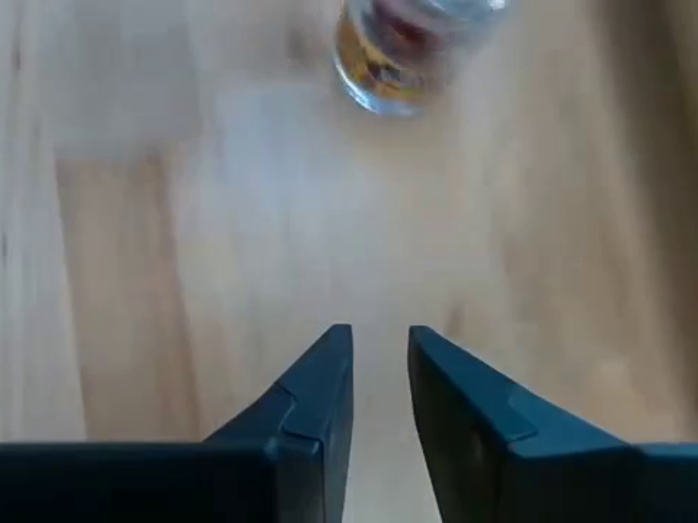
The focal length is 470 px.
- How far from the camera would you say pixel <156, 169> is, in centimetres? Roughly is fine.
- 14 centimetres
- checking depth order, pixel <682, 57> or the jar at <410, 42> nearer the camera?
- the jar at <410, 42>
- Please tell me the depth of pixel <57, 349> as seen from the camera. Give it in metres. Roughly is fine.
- 0.13 metres
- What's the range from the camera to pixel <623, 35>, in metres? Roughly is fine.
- 0.18 metres
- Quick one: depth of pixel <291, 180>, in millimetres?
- 147 millimetres
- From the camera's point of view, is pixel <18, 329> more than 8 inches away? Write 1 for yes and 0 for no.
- 0
